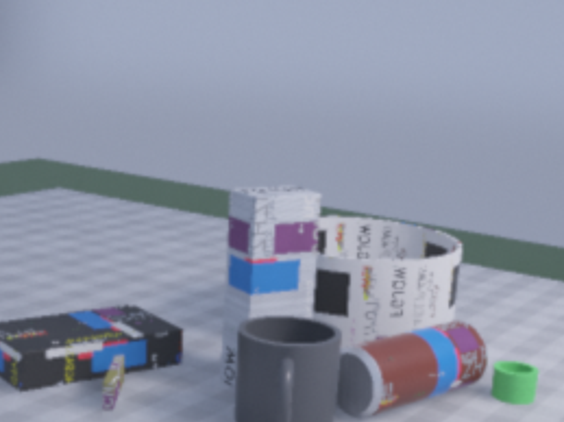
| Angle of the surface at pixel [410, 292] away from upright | 1 degree |
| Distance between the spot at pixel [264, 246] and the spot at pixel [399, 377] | 13.8 centimeters |
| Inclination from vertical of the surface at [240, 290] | 0 degrees |
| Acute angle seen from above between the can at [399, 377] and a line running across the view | 43 degrees |
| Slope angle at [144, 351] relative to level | 90 degrees |
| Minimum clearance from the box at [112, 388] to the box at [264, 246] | 7.6 centimeters |
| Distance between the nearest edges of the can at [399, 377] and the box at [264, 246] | 4.1 centimeters |
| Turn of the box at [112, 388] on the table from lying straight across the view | 89 degrees |
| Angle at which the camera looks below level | 11 degrees |
